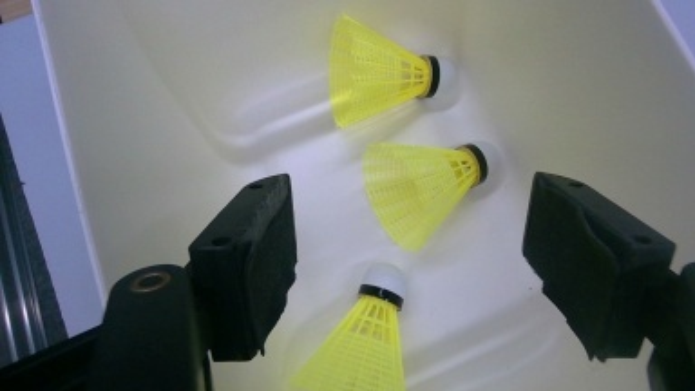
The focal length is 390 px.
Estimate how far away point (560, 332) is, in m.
0.24
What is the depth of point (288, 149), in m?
0.26
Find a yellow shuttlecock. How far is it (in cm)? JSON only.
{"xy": [418, 176], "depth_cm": 20.5}
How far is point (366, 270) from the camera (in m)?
0.25
